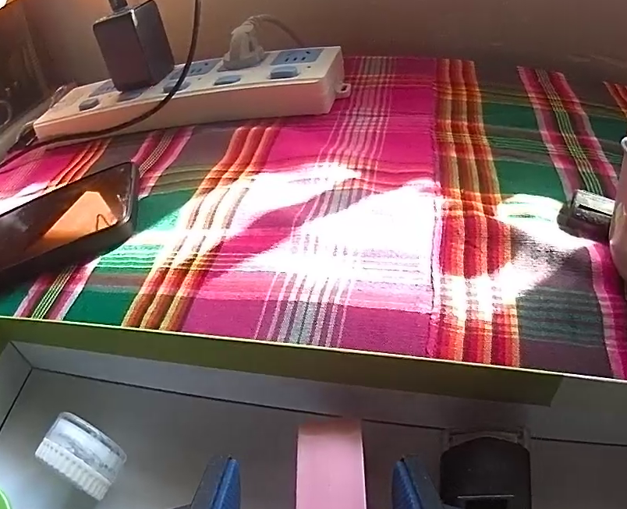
The distance separating the spot at pixel (x=191, y=267) and the white-capped little jar seen at (x=82, y=454) is roughly 0.105 metres.
Out of the spot at pixel (x=191, y=267) and the black block seen at (x=487, y=496), the one further from the camera is the spot at pixel (x=191, y=267).
Of the pair the white-capped little jar seen at (x=82, y=454) and the spot at pixel (x=409, y=484), the one farther out is the white-capped little jar seen at (x=82, y=454).
The z-distance from the camera to the spot at pixel (x=476, y=48) is 0.389 metres.
From the lens, the spot at pixel (x=76, y=138) is about 0.356 metres away.
